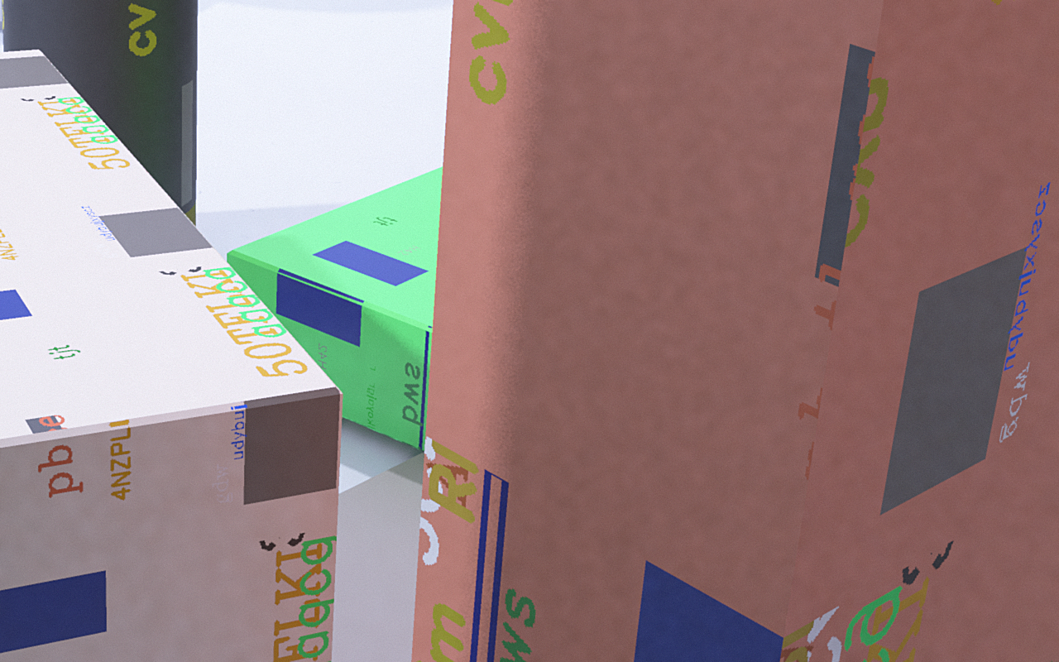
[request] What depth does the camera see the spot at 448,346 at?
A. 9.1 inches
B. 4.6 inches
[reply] A.
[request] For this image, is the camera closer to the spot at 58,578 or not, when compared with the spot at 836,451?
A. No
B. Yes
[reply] A.
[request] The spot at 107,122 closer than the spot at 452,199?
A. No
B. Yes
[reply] A.
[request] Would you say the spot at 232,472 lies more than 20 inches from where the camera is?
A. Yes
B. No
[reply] B.
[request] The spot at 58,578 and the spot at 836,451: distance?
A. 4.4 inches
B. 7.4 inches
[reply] A.
